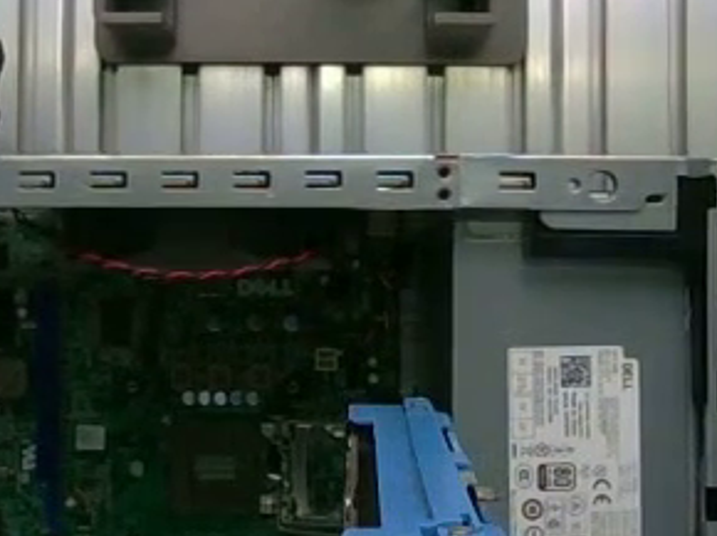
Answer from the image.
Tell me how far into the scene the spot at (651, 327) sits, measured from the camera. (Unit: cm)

31.7 cm

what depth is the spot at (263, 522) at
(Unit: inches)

17.9 in

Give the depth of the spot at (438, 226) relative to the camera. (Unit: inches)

14.0 in

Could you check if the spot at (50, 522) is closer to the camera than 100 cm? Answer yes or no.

yes

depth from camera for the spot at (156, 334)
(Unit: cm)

45.4 cm

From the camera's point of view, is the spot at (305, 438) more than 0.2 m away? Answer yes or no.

yes

